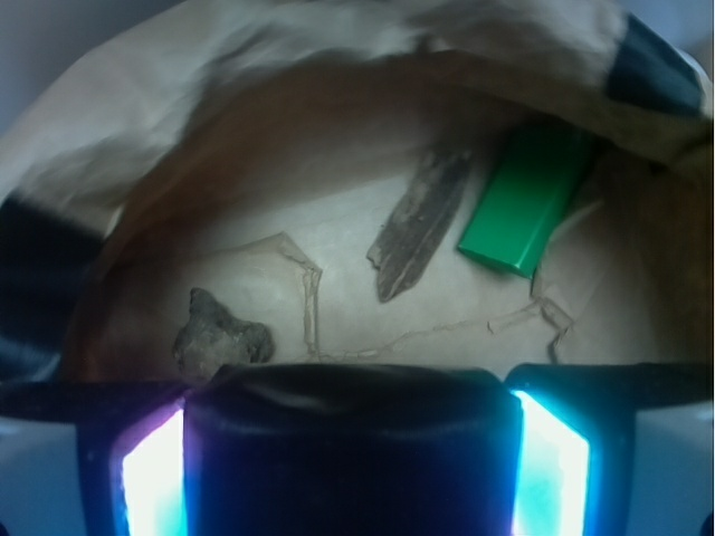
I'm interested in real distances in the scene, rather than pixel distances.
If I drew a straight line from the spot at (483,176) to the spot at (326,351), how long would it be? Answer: 0.098 m
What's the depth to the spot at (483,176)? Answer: 0.154 m
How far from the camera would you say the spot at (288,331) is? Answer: 0.153 m
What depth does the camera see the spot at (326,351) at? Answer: 0.152 m
